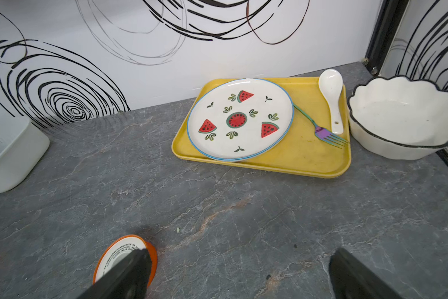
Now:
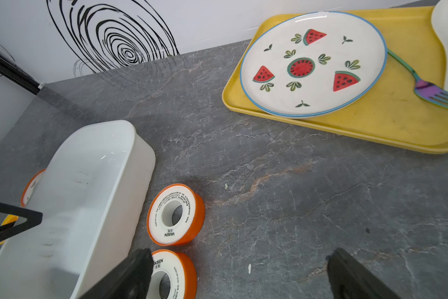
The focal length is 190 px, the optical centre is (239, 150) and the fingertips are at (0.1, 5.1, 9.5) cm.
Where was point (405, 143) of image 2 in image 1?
[313, 172]
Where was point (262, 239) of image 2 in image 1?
[213, 274]
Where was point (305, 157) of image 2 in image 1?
[244, 192]
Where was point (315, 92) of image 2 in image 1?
[248, 138]
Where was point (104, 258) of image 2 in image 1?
out of view
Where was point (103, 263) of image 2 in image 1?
out of view
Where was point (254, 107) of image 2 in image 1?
[200, 155]
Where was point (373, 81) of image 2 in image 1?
[287, 128]
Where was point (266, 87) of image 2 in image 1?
[210, 136]
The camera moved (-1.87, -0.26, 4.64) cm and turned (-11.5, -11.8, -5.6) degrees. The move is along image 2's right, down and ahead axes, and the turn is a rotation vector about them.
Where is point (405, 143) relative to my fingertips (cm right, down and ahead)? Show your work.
In image 1: (313, 172)
Lens distortion: small
Without the rotation = (313, 172) rotated by (11.5, 11.8, 5.6) degrees = (361, 144)
Shift in x = 361 - 405 = -44 px
Pixels from centre = 361 - 239 = 122 px
Depth = (focal length · move right - pixels from centre · move ahead) / shift = (190 · (-1.87) - 122 · 4.64) / (-44) = (-355.3 - 566.08) / (-44) = -921.38 / (-44) = 20.9 cm
Right of the camera ≈ 18.4 cm
Down from the camera ≈ -0.7 cm
From the fingertips = (right, down, depth) - fingertips = (18.4, -0.7, 20.9) - (0.1, 5.1, 9.5) = (18.3, -5.8, 11.4) cm
Between the fingers? no
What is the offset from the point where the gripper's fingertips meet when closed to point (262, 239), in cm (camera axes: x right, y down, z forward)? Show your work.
In image 1: (213, 274)
Lens distortion: small
Without the rotation = (213, 274) rotated by (11.5, 11.8, 5.6) degrees = (244, 223)
Shift in x = 244 - 262 = -18 px
Pixels from centre = 244 - 239 = 5 px
Depth = (focal length · move right - pixels from centre · move ahead) / shift = (190 · (-1.87) - 5 · 4.64) / (-18) = (-355.3 - 23.2) / (-18) = -378.5 / (-18) = 21.0 cm
Right of the camera ≈ 2.6 cm
Down from the camera ≈ 9.2 cm
From the fingertips = (right, down, depth) - fingertips = (2.6, 9.2, 21.0) - (0.1, 5.1, 9.5) = (2.5, 4.1, 11.5) cm
Between the fingers? no
